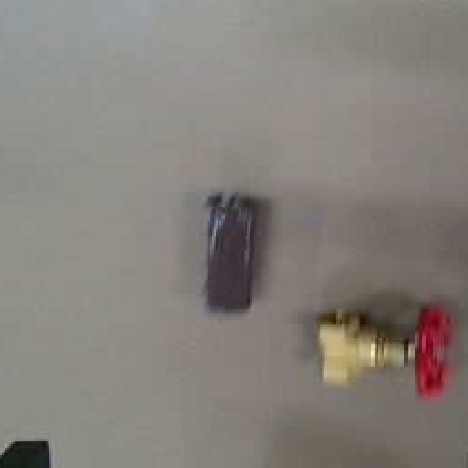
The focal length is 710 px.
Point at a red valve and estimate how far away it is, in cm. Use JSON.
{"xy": [434, 317], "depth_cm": 38.1}
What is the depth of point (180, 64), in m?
0.376
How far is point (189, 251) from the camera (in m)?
0.407
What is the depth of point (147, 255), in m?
0.409
